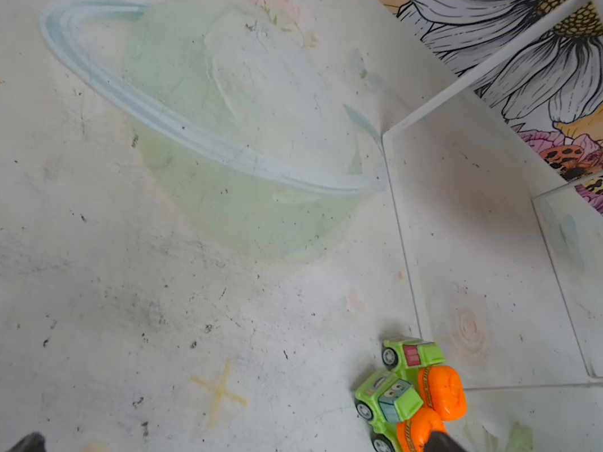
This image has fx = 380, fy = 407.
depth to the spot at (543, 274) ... 488 mm
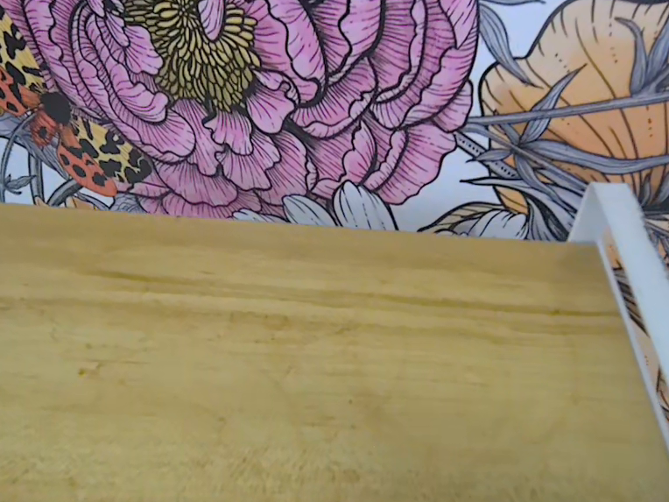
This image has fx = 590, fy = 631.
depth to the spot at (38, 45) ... 440 mm
